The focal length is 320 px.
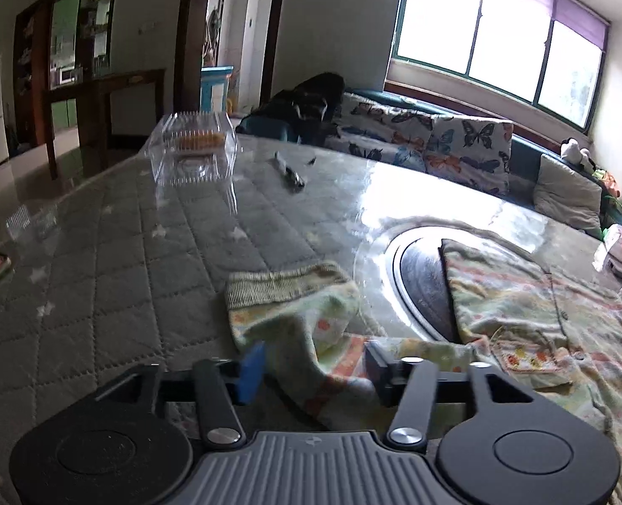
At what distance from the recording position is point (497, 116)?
6.836 feet

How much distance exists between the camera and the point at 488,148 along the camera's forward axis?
1656mm

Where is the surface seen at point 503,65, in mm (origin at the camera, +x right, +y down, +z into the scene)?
(1719, -1728, 2052)

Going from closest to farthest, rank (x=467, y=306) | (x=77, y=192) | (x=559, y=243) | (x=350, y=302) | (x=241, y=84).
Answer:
1. (x=350, y=302)
2. (x=467, y=306)
3. (x=77, y=192)
4. (x=559, y=243)
5. (x=241, y=84)

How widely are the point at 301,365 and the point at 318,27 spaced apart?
2230mm

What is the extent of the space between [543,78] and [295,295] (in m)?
3.219

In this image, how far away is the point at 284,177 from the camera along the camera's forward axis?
465 mm

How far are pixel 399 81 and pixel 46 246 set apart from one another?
2.701 m

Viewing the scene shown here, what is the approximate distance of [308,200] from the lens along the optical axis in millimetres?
410

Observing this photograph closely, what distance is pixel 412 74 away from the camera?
2.243m

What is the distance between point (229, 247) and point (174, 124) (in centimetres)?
25.6

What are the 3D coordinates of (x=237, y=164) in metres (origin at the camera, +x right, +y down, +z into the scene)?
(-0.121, -0.145, 0.491)

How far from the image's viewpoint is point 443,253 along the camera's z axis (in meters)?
0.348

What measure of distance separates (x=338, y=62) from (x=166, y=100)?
1.462 m

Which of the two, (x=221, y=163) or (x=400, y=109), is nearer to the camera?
(x=221, y=163)

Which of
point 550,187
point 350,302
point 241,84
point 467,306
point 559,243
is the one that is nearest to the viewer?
point 350,302

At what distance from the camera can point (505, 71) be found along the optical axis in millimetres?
2075

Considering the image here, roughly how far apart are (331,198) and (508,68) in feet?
9.459

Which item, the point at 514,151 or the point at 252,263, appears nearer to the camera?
the point at 252,263

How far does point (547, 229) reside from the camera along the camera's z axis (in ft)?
1.618

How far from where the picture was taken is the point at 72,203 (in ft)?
1.129

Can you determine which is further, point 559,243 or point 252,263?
point 559,243

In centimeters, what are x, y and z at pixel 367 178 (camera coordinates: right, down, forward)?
(9.5, -12.6, 51.4)
